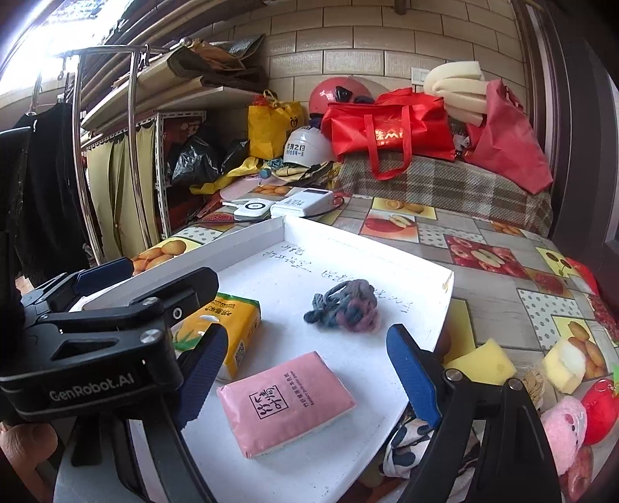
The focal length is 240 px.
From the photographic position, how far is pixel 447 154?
1.870 feet

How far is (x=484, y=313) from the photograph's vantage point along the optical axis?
21.4cm

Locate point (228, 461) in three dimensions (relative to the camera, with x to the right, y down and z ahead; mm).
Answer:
(-47, 119, 100)

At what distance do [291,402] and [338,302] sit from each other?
0.097 m

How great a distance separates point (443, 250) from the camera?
343mm

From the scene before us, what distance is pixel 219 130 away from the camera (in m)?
1.044

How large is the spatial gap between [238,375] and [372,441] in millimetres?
104

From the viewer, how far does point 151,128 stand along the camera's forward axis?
0.731 m

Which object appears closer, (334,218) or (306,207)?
(306,207)

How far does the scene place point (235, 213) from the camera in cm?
42.9

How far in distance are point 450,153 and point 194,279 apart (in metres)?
0.749

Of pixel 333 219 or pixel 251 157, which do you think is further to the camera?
pixel 251 157

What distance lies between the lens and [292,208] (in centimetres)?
38.7

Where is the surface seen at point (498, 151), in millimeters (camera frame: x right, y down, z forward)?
(539, -311, 455)

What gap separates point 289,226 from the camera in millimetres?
345

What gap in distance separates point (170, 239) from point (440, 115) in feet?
2.465

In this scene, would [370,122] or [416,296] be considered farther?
[370,122]
